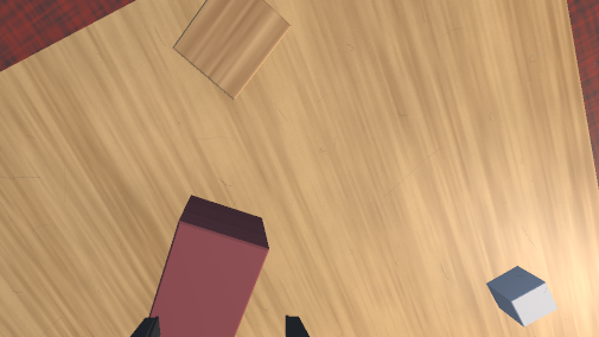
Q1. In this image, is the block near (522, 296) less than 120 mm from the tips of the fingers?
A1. No.

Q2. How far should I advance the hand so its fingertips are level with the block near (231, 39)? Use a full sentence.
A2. For the fingertips to be even with the block near (231, 39), the arm must advance 37 mm.

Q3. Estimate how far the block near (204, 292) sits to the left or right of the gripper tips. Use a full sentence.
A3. The lateral move that lines the hand up with the block near (204, 292) is 8 mm to the left.

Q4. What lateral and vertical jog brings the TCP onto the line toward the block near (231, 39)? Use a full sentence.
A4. Aiming the tool tip at the block near (231, 39) without moving forward requires 3 mm to the right and 101 mm up.

